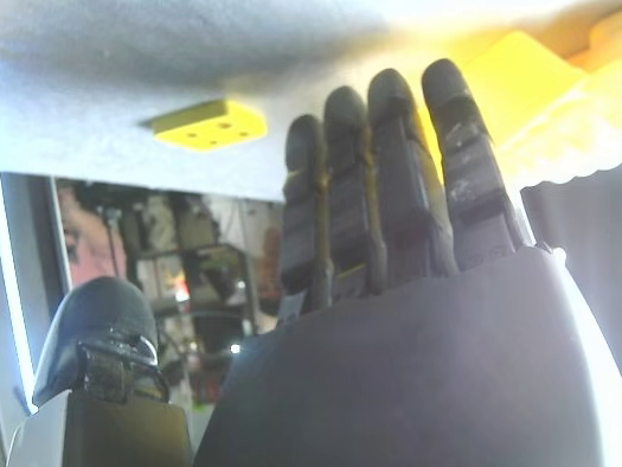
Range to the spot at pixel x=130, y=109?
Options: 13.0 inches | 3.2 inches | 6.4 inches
6.4 inches

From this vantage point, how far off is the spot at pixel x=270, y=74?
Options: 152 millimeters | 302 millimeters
152 millimeters

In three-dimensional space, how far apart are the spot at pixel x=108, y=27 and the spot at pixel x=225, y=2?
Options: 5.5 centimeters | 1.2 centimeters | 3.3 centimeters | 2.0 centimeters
3.3 centimeters

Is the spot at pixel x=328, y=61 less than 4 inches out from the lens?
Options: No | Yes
No

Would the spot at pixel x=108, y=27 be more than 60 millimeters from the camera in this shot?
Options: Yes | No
Yes

